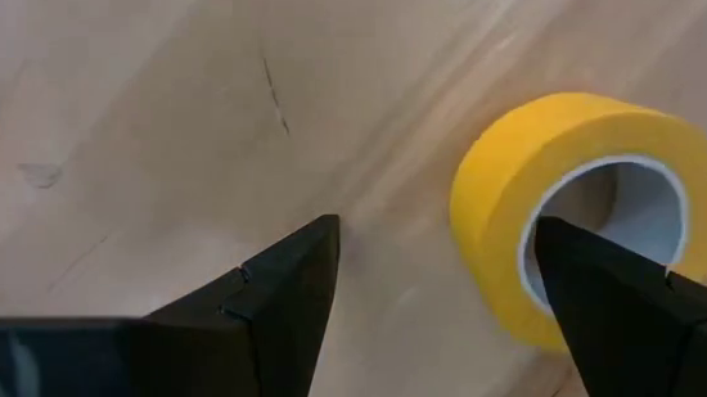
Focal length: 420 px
**How far should the hand move laterally to line up with the yellow tape roll?
[1] left by 2.6 centimetres [2] right by 2.6 centimetres**
[2]

**how far is the yellow tape roll off the gripper line vertically in the hand cam
[1] down by 3.2 centimetres [2] up by 3.2 centimetres**
[2]

